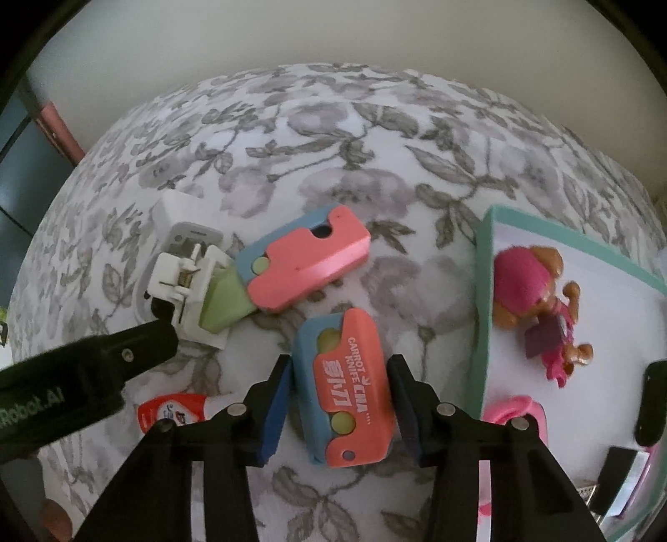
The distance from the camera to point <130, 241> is 17.8 cm.
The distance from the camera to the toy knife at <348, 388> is 9.9 cm.
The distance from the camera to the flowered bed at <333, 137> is 19.1 cm.
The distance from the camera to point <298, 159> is 18.5 cm.
